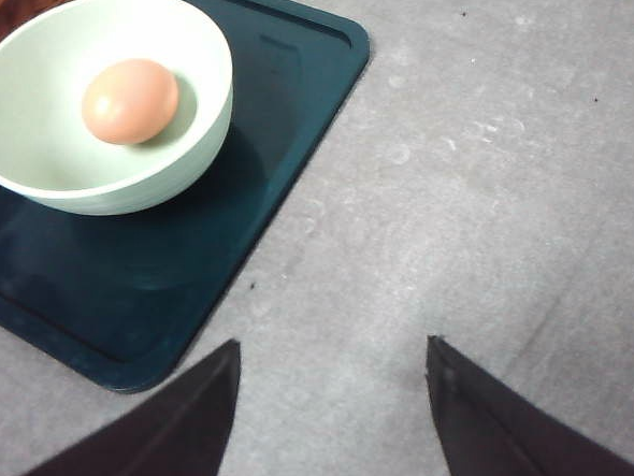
The distance from the camera to the spot at (68, 25) is 27.1 cm.
The distance from the camera to the spot at (596, 86) is 29.8 cm.
The distance from the camera to the spot at (169, 134) is 29.0 cm.
The distance from the camera to the spot at (501, 348) is 23.4 cm.
The distance from the camera to the spot at (86, 207) is 22.6 cm.
The distance from the camera to the spot at (123, 309) is 25.3 cm.
The straight-line distance between the spot at (68, 25) and the spot at (86, 207) is 11.6 cm.
